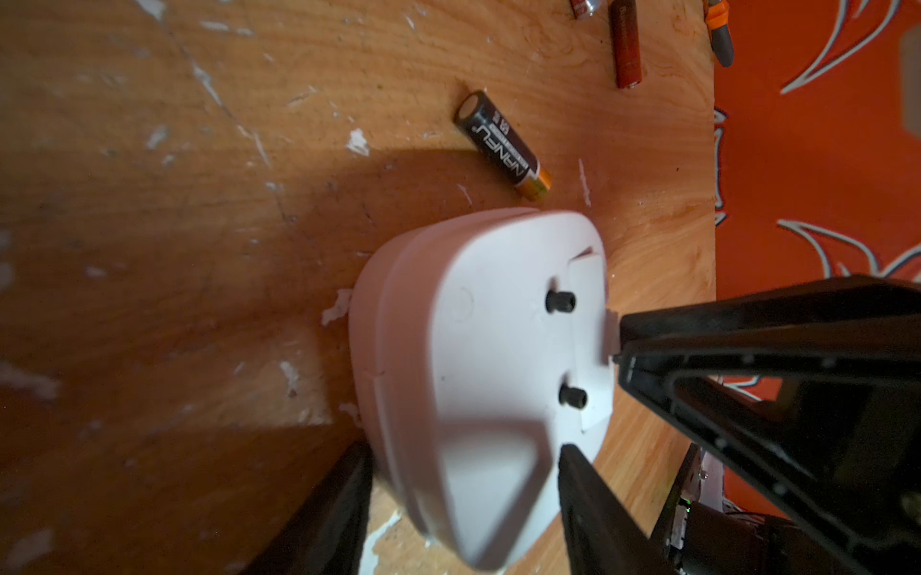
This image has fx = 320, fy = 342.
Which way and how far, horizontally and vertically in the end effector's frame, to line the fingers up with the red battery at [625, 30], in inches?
right by 3.9 in / up by 5.0 in
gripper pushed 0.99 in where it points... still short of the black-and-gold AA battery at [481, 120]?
yes
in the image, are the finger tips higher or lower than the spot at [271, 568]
higher
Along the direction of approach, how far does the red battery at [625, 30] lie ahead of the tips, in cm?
roughly 18.3 cm
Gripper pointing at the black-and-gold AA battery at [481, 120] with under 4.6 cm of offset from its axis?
no
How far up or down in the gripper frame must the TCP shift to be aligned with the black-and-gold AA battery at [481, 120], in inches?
up by 3.3 in
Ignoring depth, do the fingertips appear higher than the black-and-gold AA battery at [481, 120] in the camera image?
no
